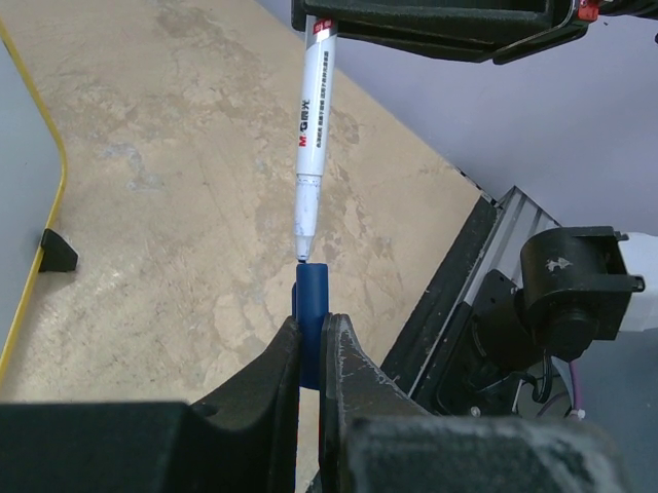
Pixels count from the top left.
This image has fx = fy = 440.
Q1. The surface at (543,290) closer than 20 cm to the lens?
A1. no

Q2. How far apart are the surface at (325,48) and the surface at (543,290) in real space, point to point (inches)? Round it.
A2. 10 in

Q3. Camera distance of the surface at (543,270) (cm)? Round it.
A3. 33 cm

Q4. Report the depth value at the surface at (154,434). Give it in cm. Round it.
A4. 3 cm

